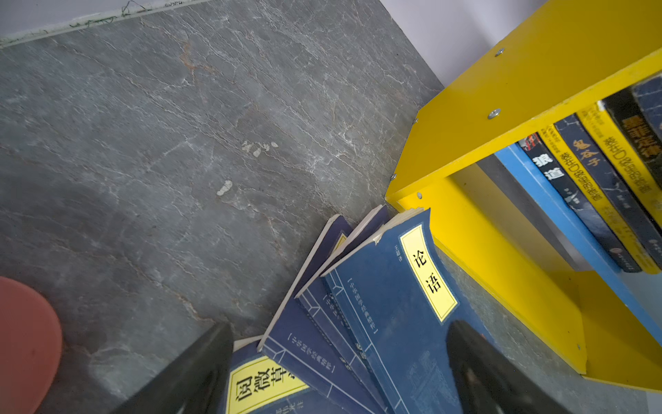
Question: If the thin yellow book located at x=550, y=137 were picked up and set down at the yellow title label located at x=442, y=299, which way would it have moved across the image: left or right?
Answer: Left

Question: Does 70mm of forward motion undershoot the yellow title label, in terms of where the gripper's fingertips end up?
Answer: Yes

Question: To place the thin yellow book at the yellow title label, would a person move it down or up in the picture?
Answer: Down

